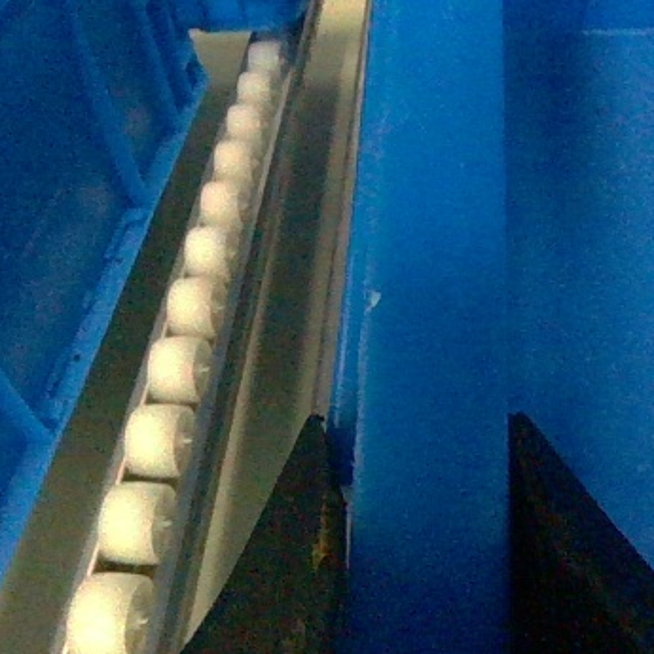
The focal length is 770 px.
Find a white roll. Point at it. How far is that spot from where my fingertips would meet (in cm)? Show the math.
Where the fingertips would meet: pixel (420, 444), depth ≈ 10.0 cm
White roll: pixel (110, 609), depth ≈ 27.1 cm
Ahead = object depth - fingertip depth = 27.1 - 10.0 = 17.1 cm
Right of the fingertips ≈ -9.5 cm
Down from the fingertips ≈ 9.7 cm
Straight-line distance = √(ahead² + right² + down²) = √(17.1² + (-9.5)² + 9.7²) = 21.8 cm
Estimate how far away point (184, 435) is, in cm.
32.1
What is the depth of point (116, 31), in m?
0.369
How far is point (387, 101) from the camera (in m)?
0.101
